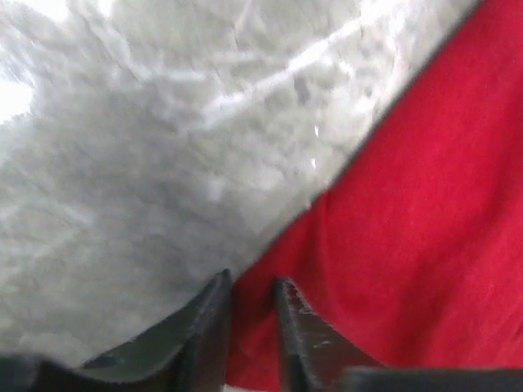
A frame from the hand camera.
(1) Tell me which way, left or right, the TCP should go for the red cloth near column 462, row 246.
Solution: right
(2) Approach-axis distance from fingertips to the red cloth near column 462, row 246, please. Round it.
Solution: Approximately 3 centimetres.
